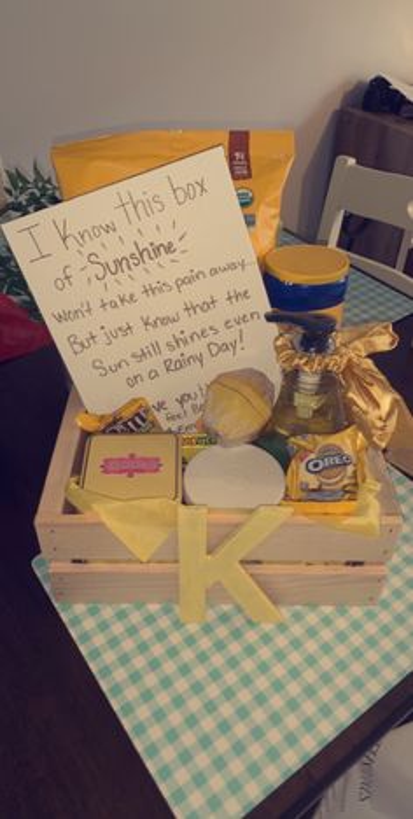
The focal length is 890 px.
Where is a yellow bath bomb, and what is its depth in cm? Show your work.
Position in the image: (238, 405)
Edges: (217, 438), (259, 371)
Size in pixels = √((259 − 217)² + (438 − 371)²) = 79 px
Actual size ≈ 7.2 cm
Distance from the camera = focal length × actual size / size in pixels = 890 × 7.2 / 79 = 81.1 cm
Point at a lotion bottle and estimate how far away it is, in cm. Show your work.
Position in the image: (310, 385)
Edges: (307, 314), (310, 433)
Size in pixels = √((310 − 307)² + (433 − 314)²) = 119 px
Actual size ≈ 10.8 cm
Distance from the camera = focal length × actual size / size in pixels = 890 × 10.8 / 119 = 80.8 cm
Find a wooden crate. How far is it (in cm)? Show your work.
Position in the image: (270, 564)
Edges: (39, 532), (382, 564)
Size in pixels = √((382 − 39)² + (564 − 532)²) = 344 px
Actual size ≈ 30.4 cm
Distance from the camera = focal length × actual size / size in pixels = 890 × 30.4 / 344 = 78.7 cm
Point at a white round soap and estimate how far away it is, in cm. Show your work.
Position in the image: (233, 478)
Edges: (184, 478), (284, 478)
Size in pixels = 284 − 184 = 100 px
Actual size ≈ 8.8 cm
Distance from the camera = focal length × actual size / size in pixels = 890 × 8.8 / 100 = 78.3 cm
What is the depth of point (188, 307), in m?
0.896
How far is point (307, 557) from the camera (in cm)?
77.8
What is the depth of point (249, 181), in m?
0.906
